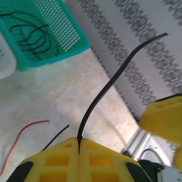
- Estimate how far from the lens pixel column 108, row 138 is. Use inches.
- 21.2 in, roughly.
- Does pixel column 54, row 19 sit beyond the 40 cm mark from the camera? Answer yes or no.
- Yes
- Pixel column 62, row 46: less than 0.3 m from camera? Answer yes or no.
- No
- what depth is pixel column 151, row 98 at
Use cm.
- Roughly 67.7 cm.
